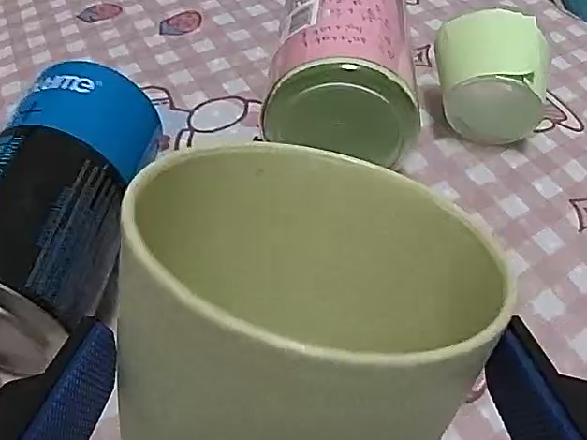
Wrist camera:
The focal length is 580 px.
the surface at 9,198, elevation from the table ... 64 mm
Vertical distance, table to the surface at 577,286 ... 0 mm
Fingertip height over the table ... 74 mm
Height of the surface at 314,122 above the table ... 37 mm
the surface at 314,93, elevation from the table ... 52 mm
